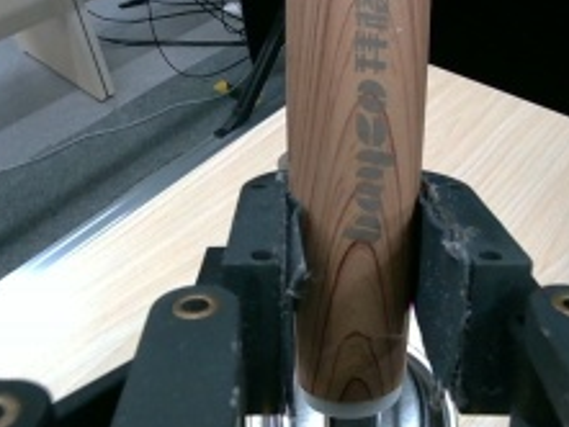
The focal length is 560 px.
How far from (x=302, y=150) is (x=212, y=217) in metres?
0.477

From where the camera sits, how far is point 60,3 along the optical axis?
1.535 meters

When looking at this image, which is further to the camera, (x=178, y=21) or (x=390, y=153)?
(x=178, y=21)

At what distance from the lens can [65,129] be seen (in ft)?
5.598

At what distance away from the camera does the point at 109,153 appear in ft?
5.322

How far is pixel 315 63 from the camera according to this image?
0.091 metres

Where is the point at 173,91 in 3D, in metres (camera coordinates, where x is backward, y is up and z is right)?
(-1.810, 0.399, -0.359)

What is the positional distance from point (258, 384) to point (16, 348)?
1.526 feet

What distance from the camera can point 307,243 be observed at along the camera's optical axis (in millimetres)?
101

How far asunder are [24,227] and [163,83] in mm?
664

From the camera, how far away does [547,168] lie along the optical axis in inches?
22.82

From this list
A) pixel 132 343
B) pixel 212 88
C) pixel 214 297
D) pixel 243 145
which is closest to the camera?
pixel 214 297

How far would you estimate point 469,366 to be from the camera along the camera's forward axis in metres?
0.081

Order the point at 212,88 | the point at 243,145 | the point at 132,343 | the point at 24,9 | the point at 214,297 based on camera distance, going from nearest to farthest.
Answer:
the point at 214,297
the point at 132,343
the point at 243,145
the point at 24,9
the point at 212,88

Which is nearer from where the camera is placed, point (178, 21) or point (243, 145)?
point (243, 145)

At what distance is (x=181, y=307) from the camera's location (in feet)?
0.243

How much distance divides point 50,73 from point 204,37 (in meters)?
0.548

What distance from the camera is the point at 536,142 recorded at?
0.609m

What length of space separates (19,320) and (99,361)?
92mm

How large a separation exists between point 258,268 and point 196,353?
0.017 m

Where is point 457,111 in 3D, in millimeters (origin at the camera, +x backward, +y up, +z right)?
(-653, 122, 206)

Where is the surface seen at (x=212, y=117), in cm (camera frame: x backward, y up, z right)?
(-171.1, 29.7, -22.0)
